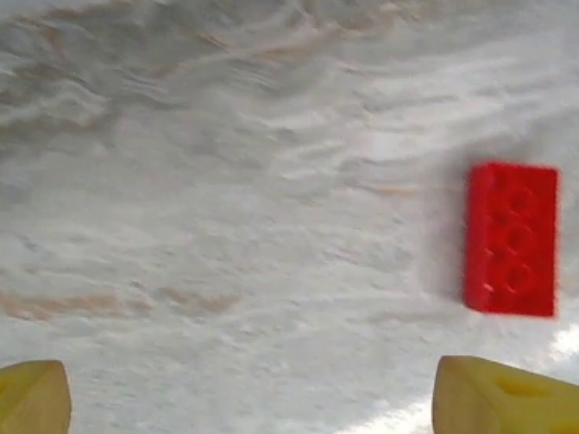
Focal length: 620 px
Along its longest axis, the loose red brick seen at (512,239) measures 6.4cm.
